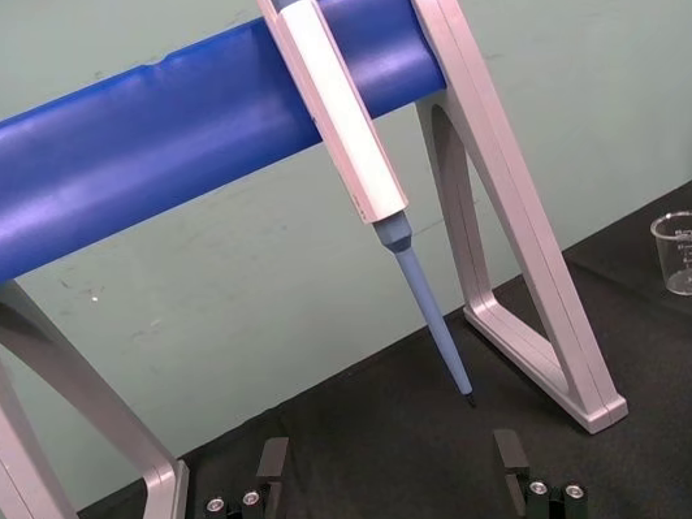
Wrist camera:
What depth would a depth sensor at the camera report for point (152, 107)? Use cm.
25.7 centimetres

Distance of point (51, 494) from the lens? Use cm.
25.4 centimetres

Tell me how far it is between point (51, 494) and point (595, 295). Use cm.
34.9 centimetres

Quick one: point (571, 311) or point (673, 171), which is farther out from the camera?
point (673, 171)

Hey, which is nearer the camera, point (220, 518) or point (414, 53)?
point (220, 518)

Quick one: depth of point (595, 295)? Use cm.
36.1 centimetres

